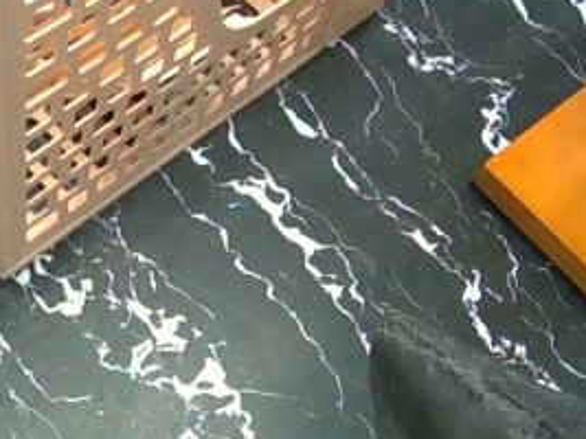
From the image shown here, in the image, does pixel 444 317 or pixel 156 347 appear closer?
pixel 156 347

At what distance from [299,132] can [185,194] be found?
0.084 meters

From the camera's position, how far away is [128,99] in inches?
15.64

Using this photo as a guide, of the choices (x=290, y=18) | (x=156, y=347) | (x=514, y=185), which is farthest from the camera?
(x=514, y=185)

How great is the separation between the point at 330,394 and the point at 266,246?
0.088m

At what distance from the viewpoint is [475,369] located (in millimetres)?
116

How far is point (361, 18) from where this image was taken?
579mm

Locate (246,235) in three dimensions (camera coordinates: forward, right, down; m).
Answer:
(0.489, -0.027, 0.009)

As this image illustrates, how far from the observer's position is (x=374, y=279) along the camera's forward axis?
1.634ft

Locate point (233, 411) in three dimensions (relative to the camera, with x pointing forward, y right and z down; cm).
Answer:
(44.0, -3.1, 9.8)

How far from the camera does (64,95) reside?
1.118ft

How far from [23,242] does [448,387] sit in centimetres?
34.0

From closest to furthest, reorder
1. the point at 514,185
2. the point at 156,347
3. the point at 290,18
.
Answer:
the point at 156,347
the point at 290,18
the point at 514,185

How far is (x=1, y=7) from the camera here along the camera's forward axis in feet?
0.865

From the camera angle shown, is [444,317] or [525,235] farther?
[525,235]

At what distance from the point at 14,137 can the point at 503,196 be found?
1.002ft

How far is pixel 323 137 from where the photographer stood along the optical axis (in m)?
0.534

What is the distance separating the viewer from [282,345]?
0.464 meters

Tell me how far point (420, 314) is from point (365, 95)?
14.6cm

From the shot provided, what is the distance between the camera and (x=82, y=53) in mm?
327

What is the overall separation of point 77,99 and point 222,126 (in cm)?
16.9

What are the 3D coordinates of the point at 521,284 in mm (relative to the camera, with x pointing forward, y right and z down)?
(523, 126, 37)
